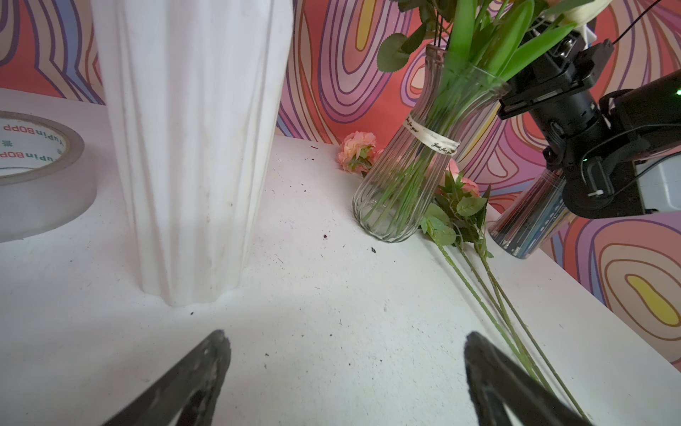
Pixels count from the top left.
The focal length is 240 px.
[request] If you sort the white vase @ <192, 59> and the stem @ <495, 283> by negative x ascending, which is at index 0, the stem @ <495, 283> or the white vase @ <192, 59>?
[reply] the stem
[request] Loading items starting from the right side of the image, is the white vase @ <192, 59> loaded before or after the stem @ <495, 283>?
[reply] after
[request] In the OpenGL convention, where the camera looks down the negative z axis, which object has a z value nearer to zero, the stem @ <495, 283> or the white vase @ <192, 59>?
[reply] the white vase
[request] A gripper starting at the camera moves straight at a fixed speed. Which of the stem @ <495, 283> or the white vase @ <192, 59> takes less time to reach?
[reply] the white vase
